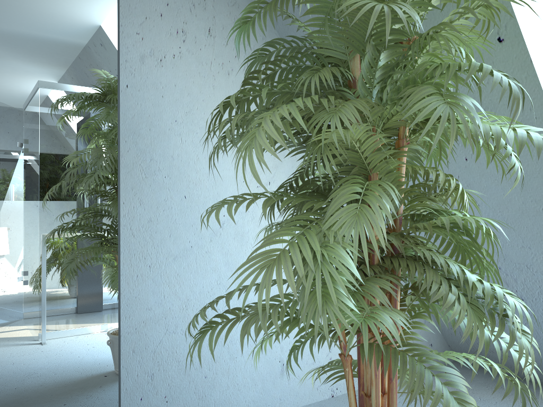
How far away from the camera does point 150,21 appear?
2.04 metres

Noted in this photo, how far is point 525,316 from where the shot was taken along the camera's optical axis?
8.05ft

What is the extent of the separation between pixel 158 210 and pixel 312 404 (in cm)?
131

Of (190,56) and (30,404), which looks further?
(190,56)

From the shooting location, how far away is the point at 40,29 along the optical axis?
1807 millimetres

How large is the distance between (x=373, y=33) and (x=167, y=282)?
1369 millimetres

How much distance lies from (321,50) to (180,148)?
1006mm

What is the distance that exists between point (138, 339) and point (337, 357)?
114 centimetres

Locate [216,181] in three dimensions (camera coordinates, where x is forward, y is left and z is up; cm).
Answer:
(219, 26, 10)

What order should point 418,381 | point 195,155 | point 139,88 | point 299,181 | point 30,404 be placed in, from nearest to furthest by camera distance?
1. point 418,381
2. point 299,181
3. point 30,404
4. point 139,88
5. point 195,155

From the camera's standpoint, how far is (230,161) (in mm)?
2239

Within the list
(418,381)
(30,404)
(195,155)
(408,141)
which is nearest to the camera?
(418,381)

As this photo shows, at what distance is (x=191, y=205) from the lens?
6.95ft

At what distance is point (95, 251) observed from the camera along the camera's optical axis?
6.22 ft

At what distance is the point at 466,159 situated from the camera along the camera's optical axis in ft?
6.87

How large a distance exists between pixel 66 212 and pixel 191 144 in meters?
0.61

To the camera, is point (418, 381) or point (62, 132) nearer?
point (418, 381)

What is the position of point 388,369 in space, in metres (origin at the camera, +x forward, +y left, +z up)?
(1.24, -0.31, -0.44)

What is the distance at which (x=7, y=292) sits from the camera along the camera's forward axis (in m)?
1.72

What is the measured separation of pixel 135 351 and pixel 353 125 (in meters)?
1.45

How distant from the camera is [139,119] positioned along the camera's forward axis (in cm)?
200

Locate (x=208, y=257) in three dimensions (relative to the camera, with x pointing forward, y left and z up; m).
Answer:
(2.16, 0.29, -0.25)

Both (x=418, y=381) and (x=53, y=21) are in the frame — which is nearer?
(x=418, y=381)
